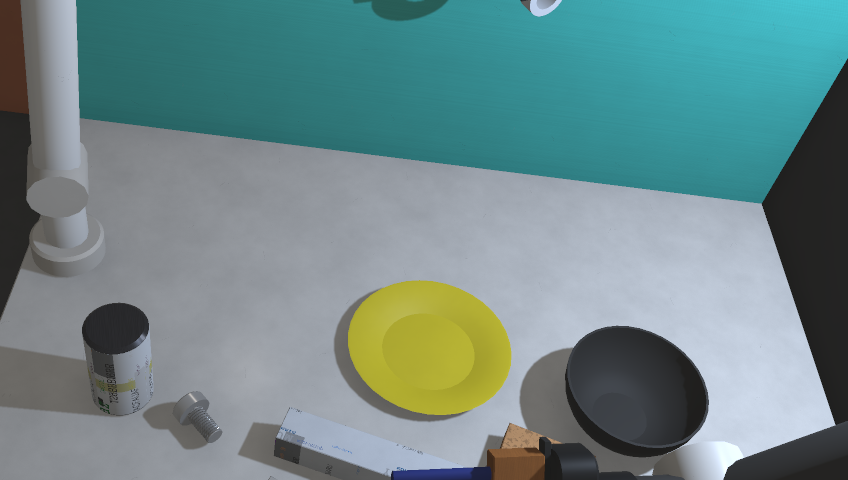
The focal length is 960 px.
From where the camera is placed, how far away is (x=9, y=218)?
2.439 metres

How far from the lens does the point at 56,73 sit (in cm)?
96.9

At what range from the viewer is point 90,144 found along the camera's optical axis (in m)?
1.328

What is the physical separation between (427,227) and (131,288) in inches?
15.74

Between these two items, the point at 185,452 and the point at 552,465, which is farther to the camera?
the point at 185,452

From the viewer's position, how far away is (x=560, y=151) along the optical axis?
1401 millimetres

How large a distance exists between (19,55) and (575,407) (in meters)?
2.044

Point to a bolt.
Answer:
(197,415)

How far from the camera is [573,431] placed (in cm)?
113.6

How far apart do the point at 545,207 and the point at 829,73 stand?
1.385 feet

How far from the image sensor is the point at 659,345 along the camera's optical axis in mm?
1167

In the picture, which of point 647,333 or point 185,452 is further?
point 647,333

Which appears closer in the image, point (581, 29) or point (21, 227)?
point (581, 29)

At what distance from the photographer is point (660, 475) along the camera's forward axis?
808 mm

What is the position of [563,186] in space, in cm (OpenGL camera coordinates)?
(20.7, 8.0, -142.9)

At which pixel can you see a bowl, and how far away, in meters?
[635,391], 1.183 meters

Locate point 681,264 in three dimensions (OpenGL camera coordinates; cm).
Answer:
(36.4, -3.5, -135.8)

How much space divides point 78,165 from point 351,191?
1.287 feet

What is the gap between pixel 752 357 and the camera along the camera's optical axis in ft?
4.137
